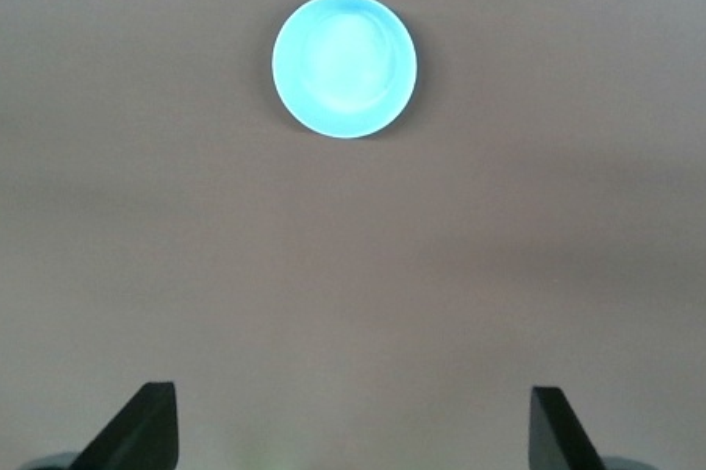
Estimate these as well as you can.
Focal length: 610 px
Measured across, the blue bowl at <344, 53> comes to 12 centimetres.
